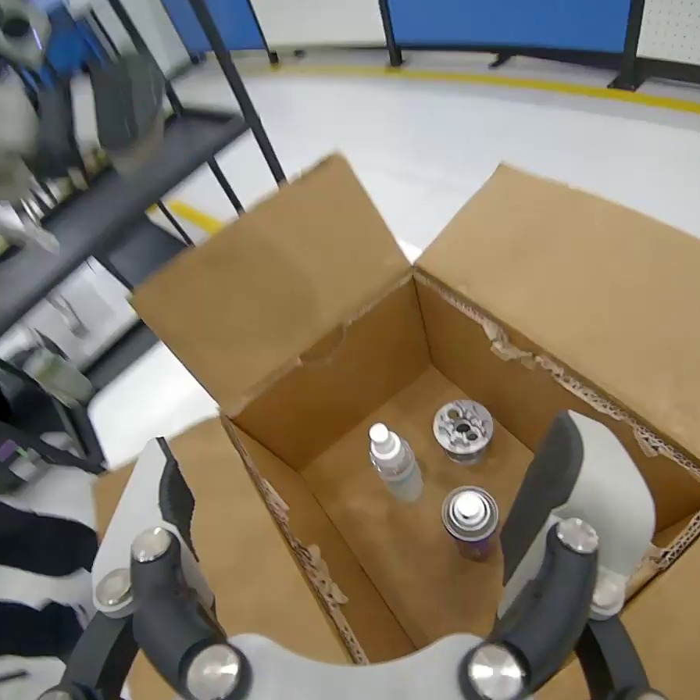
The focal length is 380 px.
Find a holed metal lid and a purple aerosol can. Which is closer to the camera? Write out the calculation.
Holed metal lid: pixel (462, 429), depth ≈ 38.5 cm
Purple aerosol can: pixel (469, 523), depth ≈ 28.6 cm
Comparison: 28.6 < 38.5
Answer: purple aerosol can
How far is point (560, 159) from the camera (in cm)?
154.3
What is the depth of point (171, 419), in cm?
57.0
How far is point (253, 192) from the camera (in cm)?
200.7
